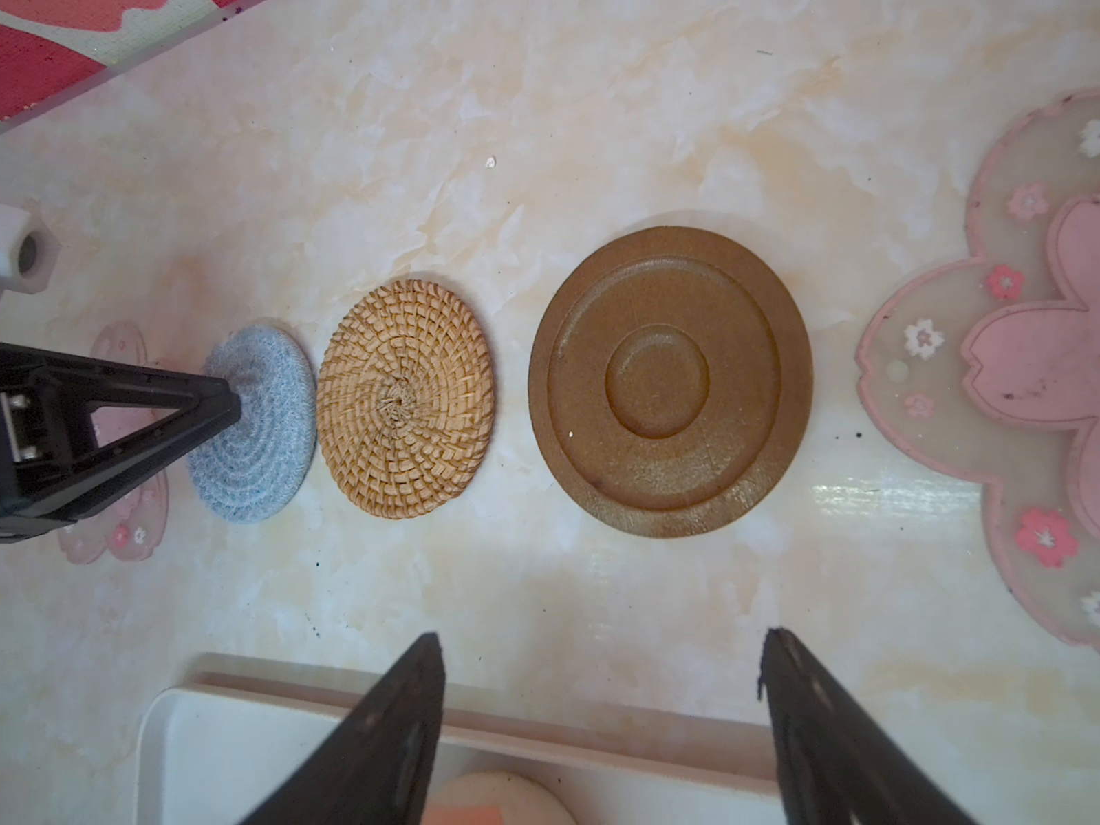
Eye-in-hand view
how wide would u say the brown coaster located at (671, 350) is
A rough figure will do. -> Around 4 in
In the actual world, the woven rattan coaster located at (405, 390) is how far from the pink flower coaster located at (1070, 347)? A rough figure will do. -> Around 10 in
